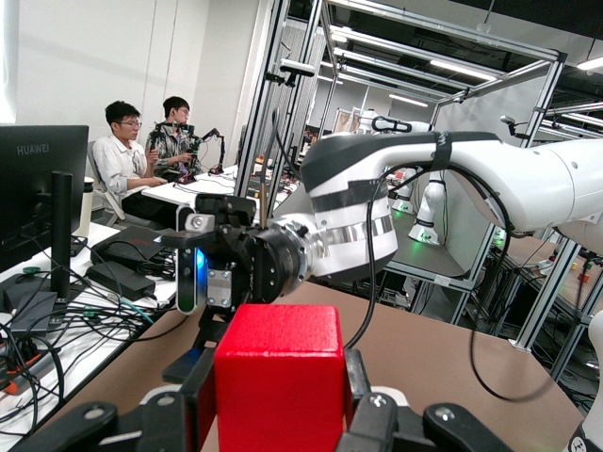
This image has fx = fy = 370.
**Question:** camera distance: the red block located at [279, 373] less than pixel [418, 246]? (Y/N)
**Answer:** Y.

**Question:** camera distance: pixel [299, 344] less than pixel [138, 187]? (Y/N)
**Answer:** Y.

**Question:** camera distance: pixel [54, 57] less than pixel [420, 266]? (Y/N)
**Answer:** N.

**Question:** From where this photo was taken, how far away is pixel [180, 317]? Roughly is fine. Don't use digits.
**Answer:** One hundred centimetres.

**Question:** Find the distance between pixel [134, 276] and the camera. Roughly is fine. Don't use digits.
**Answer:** One hundred nine centimetres.

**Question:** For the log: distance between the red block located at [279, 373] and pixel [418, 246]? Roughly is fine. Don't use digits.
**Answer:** Two hundred seventy-five centimetres.

